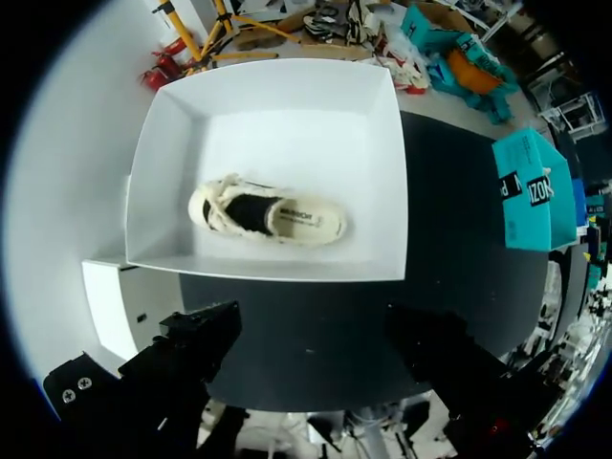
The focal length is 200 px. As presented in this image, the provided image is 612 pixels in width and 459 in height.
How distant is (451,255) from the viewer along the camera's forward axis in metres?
0.348

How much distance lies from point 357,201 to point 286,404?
0.479 metres

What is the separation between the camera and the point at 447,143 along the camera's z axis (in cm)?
34.6

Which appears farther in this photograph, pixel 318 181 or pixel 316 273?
pixel 318 181

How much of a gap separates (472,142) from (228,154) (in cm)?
57.0

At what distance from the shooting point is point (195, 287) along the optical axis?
1.119 ft

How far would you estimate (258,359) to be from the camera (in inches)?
13.58

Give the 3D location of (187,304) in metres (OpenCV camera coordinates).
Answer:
(-0.255, 0.143, 0.342)

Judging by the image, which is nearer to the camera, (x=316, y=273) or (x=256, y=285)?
(x=316, y=273)

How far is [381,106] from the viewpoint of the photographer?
0.846 ft

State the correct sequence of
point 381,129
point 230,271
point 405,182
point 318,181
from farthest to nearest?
1. point 318,181
2. point 381,129
3. point 230,271
4. point 405,182

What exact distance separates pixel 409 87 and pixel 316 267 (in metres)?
1.523

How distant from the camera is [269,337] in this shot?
344 mm

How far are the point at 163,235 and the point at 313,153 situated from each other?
311 mm

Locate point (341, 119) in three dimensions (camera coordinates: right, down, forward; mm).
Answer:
(57, -223, 340)

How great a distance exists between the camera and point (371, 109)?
308mm

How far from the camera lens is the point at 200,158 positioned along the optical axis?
0.339 m

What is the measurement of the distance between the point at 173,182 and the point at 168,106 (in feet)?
0.498

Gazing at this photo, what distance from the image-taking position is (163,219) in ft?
0.964

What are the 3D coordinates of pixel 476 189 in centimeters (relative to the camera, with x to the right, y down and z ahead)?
(38.5, -10.6, 34.8)

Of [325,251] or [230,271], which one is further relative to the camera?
[325,251]

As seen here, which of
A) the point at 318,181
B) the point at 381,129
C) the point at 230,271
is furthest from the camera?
the point at 318,181

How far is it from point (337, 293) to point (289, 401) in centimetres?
29.7
